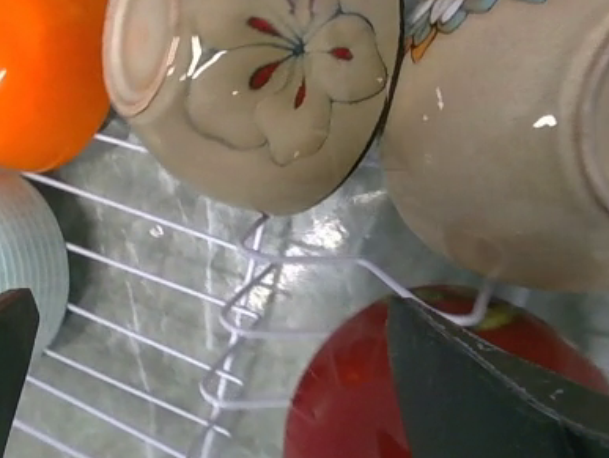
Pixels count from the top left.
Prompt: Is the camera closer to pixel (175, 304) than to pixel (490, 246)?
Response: No.

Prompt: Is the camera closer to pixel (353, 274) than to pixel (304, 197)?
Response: No.

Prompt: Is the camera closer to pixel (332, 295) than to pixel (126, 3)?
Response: No.

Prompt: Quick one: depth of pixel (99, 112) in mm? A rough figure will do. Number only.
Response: 284

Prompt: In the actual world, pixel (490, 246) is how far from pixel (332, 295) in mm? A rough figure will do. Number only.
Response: 123

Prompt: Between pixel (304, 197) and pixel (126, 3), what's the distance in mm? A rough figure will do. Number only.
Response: 85

